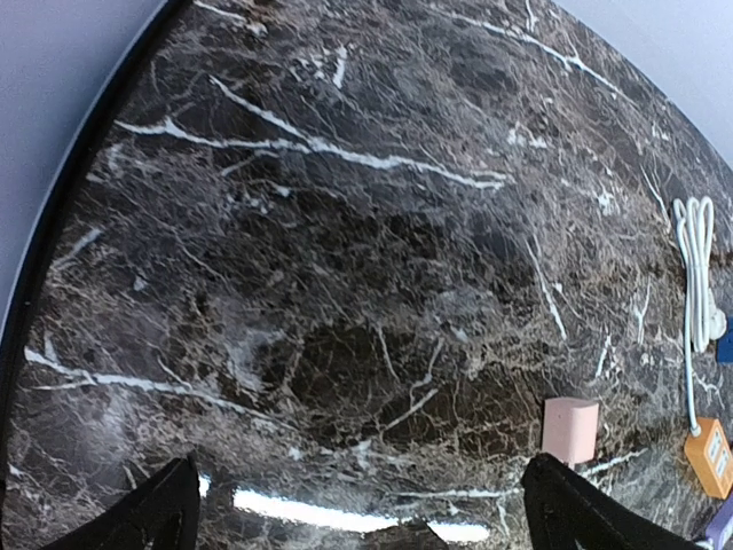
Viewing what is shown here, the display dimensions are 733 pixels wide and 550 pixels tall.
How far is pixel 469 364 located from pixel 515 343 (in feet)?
0.142

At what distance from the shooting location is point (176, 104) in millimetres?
228

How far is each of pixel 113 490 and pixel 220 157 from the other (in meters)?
0.224

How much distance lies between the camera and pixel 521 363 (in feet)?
0.885

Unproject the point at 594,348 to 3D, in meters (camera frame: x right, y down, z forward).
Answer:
(0.204, 0.062, 0.292)

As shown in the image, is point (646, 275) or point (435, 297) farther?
point (646, 275)

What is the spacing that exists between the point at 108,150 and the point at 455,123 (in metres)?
0.250

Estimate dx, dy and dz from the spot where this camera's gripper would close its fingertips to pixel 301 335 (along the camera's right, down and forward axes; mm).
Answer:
(-35, -19, 140)

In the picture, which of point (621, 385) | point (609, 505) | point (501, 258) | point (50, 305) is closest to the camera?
point (609, 505)

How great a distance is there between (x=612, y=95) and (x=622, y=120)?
32 mm

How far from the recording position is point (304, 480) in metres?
0.221

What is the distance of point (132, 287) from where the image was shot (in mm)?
209

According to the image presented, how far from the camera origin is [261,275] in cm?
23.1

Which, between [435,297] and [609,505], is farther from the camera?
[435,297]

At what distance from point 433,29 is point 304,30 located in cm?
11.4

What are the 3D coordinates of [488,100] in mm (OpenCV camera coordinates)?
(109, -146, 292)

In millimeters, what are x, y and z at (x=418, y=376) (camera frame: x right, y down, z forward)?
(40, 65, 248)

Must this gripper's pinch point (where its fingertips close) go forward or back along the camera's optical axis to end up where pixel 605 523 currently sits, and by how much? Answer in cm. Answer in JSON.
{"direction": "back", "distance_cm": 3.8}

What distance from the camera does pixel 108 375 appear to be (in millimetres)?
199

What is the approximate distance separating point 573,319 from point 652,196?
199 mm

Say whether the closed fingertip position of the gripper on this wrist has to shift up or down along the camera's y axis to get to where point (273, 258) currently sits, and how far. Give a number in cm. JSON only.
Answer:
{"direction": "up", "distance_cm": 6.5}

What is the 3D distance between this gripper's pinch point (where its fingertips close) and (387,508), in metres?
0.173

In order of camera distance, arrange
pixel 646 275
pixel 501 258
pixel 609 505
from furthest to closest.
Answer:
pixel 646 275 > pixel 501 258 > pixel 609 505

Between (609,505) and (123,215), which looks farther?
(123,215)

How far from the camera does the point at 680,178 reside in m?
0.368

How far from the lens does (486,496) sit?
25.1 cm

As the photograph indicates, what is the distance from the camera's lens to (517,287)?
10.86 inches
